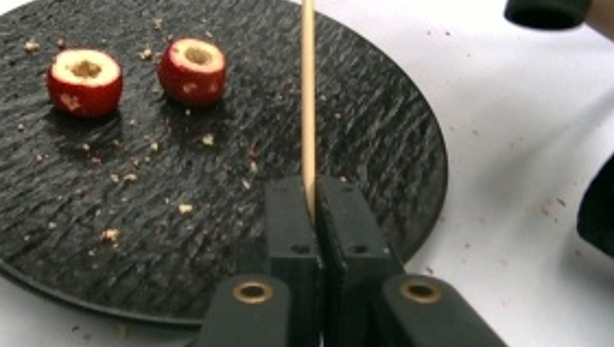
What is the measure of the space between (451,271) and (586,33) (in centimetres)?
29.2

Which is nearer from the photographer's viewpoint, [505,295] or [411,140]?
[505,295]

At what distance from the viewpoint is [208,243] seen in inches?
6.26

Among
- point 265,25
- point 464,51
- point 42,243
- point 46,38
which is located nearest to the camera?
point 42,243

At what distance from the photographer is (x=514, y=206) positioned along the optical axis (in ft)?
0.749

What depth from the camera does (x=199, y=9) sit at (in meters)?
0.257

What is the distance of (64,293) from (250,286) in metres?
0.079

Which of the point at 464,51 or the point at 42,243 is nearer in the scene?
the point at 42,243

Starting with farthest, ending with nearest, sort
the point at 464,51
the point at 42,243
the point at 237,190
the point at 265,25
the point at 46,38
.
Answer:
the point at 464,51 → the point at 265,25 → the point at 46,38 → the point at 237,190 → the point at 42,243

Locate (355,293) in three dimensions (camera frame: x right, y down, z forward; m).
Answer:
(0.007, 0.019, 0.074)

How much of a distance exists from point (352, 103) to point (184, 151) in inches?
3.41

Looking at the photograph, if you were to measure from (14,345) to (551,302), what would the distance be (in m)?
0.192

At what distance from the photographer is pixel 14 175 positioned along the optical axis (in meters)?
0.154

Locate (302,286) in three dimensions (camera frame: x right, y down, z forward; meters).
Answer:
(-0.001, 0.018, 0.076)

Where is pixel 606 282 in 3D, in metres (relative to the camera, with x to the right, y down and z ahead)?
(0.123, 0.045, 0.207)

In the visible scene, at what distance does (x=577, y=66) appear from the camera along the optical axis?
1.137ft

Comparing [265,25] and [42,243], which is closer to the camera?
[42,243]

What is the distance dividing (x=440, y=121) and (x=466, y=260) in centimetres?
9.2

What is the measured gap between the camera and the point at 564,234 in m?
0.223

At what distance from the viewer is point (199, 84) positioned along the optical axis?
0.661 feet

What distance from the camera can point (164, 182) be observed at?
0.176 meters

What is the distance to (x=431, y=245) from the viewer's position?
0.199 meters

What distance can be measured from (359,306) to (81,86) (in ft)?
0.494
